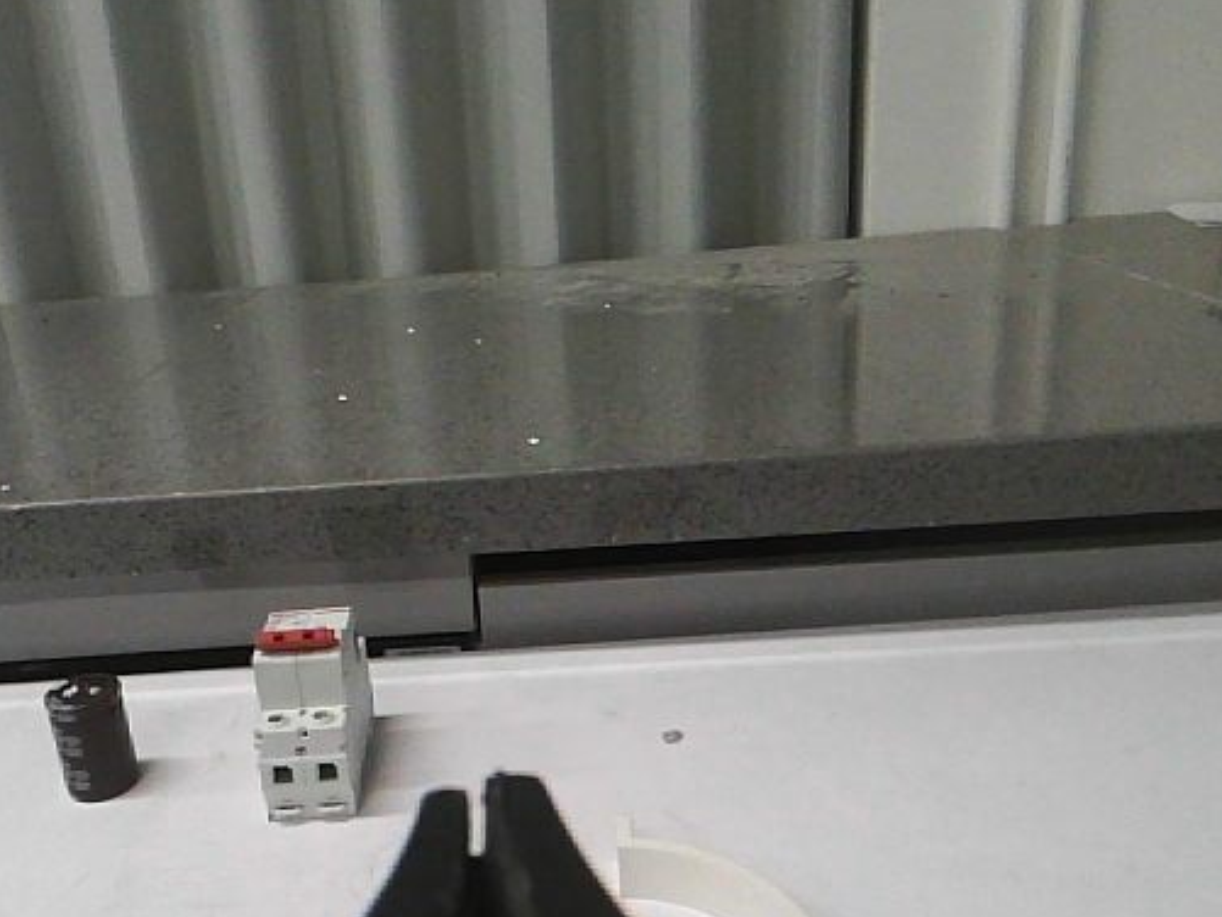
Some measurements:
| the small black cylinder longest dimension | 5 cm. |
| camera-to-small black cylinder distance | 49 cm. |
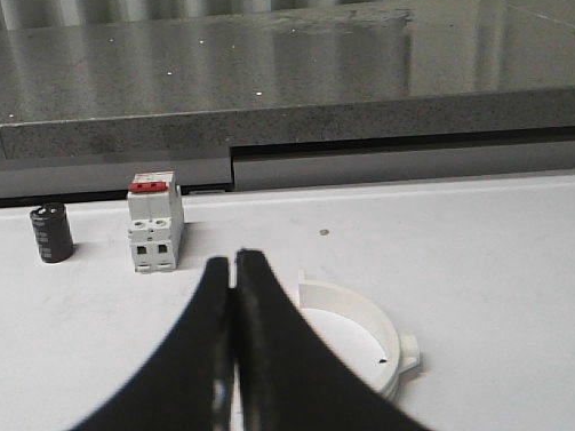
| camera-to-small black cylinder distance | 49 cm. |
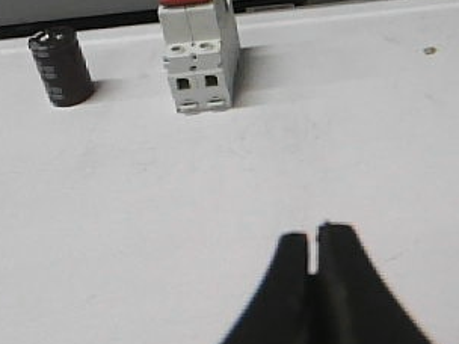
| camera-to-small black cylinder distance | 48 cm. |
